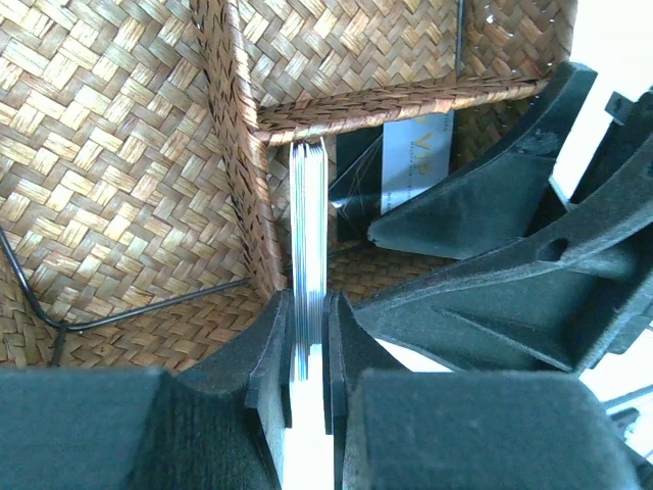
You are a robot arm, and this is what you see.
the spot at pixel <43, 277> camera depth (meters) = 0.196
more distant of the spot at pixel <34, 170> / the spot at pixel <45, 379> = spot at pixel <34, 170>
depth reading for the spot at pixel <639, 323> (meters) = 0.139
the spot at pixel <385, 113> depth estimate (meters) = 0.166
